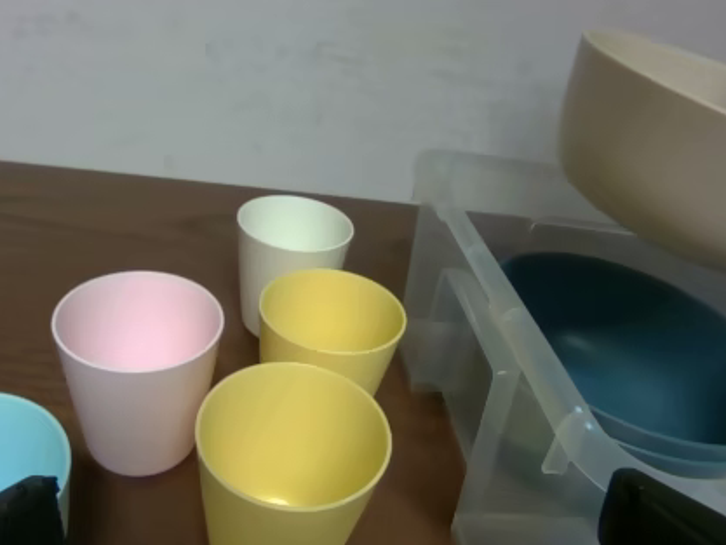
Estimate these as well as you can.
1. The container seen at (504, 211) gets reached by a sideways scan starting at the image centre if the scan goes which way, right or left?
right
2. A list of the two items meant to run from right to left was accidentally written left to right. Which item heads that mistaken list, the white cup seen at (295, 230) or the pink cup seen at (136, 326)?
the pink cup
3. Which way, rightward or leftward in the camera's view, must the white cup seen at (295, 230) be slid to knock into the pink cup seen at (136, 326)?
leftward
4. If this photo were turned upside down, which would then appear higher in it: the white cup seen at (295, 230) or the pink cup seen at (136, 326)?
the pink cup
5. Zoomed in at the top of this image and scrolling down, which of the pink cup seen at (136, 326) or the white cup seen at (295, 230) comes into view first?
the white cup
